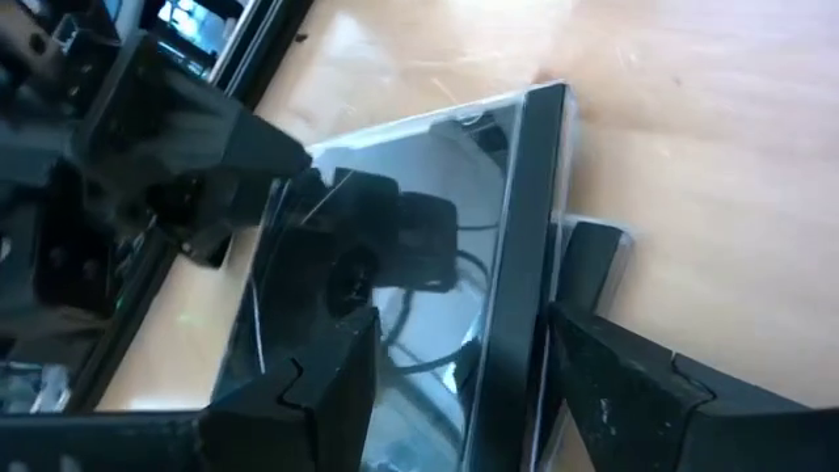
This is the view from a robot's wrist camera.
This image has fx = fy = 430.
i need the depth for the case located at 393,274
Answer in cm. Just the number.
15.8
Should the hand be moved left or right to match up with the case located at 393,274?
left
